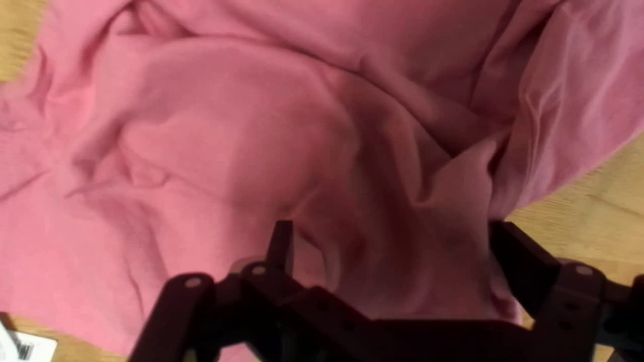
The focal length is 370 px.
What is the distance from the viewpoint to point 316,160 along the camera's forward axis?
17.1 cm

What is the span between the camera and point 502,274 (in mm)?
150

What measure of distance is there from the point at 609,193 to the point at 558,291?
0.532ft

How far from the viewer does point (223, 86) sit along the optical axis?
0.15m

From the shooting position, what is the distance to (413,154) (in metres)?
0.16

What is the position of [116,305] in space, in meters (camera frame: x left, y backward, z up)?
(0.101, -0.181, -0.060)

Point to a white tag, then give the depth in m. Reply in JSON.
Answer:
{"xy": [37, 347], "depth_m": 0.190}

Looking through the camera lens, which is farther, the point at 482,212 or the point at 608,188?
the point at 608,188

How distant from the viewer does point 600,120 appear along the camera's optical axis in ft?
0.53

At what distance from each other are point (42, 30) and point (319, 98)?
10.5 centimetres

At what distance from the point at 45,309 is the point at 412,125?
19.6cm

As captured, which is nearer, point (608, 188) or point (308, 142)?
point (308, 142)

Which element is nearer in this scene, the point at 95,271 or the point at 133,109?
the point at 133,109

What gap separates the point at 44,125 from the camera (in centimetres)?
14.3

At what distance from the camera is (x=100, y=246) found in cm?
16.9

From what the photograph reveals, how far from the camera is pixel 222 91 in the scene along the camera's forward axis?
0.503 ft

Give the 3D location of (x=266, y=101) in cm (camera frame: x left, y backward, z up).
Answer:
(2.4, -15.9, 3.5)

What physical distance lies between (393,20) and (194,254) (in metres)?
0.14
